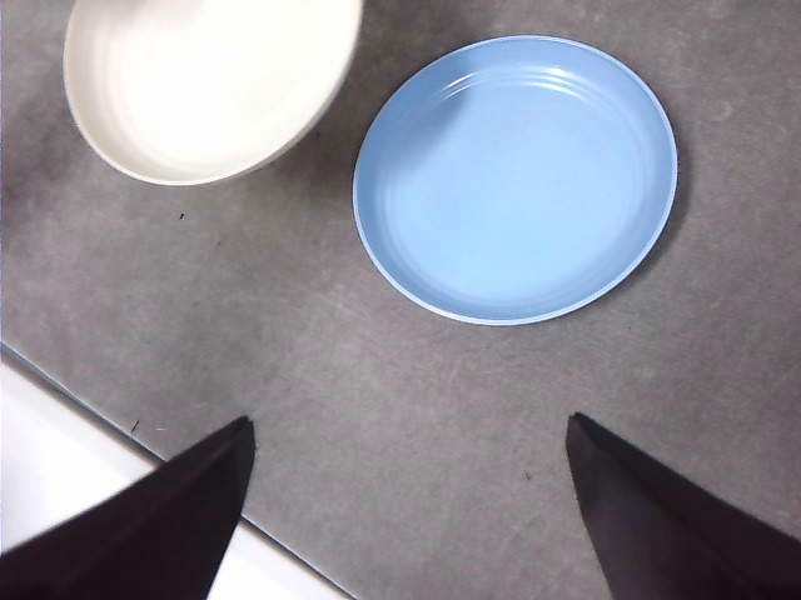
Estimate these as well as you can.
(1) Does the blue plate fit in 0.098 m of space side to side? True or false?
Solution: False
(2) the depth at the blue plate in metres?
Solution: 0.377 m
